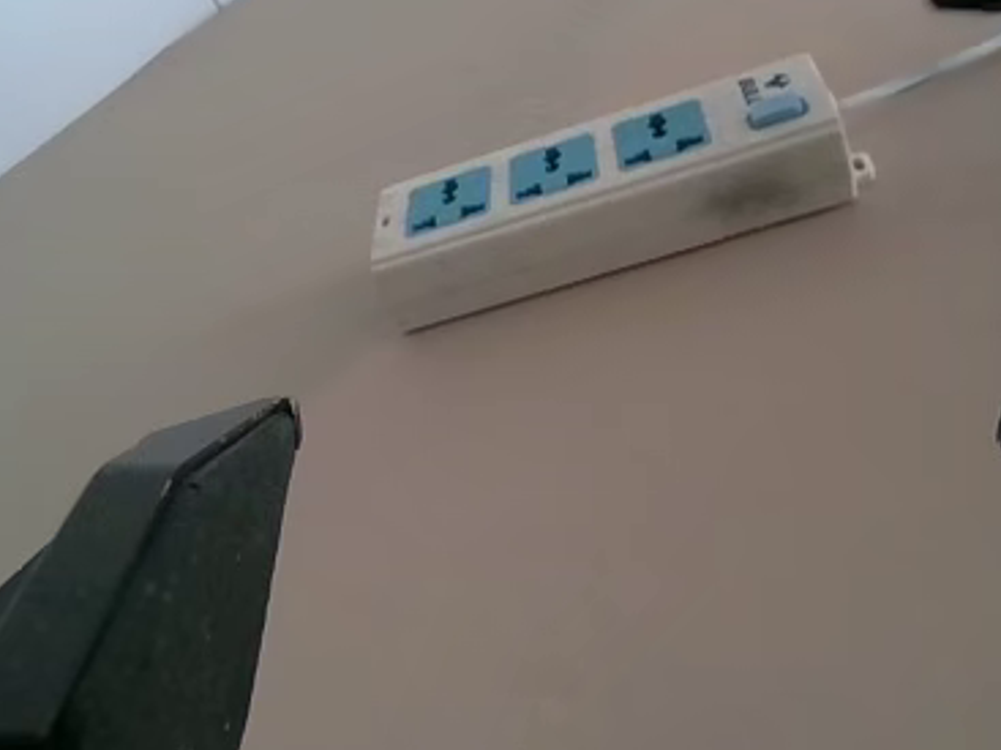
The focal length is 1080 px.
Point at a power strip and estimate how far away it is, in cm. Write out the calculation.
Location: (724, 159)
Edge pixels: (371, 264), (841, 123)
Size in pixels = √((841 − 371)² + (264 − 123)²) = 491 px
Physical size ≈ 17.5 cm
Depth = focal length × physical size ÷ size in pixels = 1080 × 17.5 ÷ 491 = 38.5 cm
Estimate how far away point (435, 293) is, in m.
0.408
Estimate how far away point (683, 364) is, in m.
0.361
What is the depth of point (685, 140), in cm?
38.9
